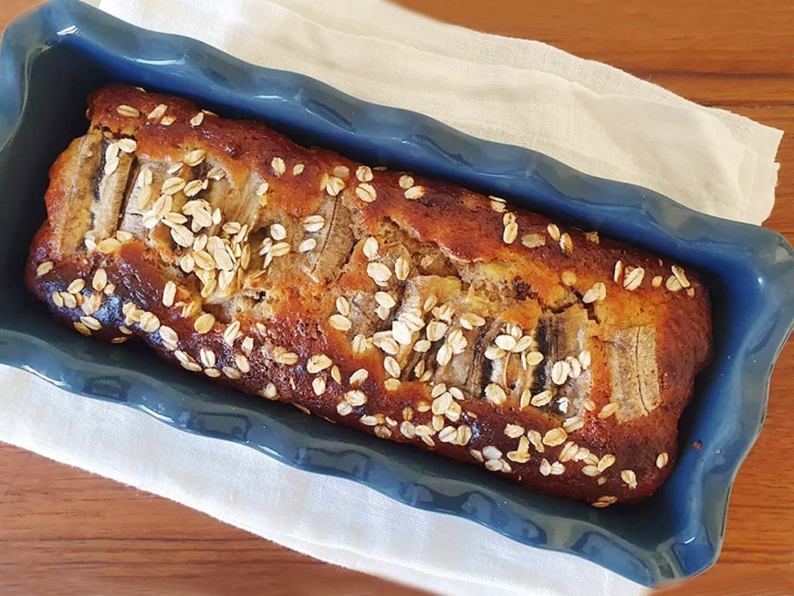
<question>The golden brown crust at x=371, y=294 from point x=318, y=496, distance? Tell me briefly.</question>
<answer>Best guess: 90 millimeters.</answer>
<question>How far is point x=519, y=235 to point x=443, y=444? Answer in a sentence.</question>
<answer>The distance is about 77 millimeters.</answer>
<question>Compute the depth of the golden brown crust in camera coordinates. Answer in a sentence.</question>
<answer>I'd estimate 348 millimeters.</answer>
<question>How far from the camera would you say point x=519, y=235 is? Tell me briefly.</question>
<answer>Roughly 350 millimeters.</answer>
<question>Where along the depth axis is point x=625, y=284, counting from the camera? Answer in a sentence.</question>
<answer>I'd estimate 349 millimeters.</answer>
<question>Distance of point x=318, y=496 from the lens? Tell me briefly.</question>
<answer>389 millimeters, roughly.</answer>
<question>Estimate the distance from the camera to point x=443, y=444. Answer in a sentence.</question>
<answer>It's roughly 352 millimeters from the lens.</answer>
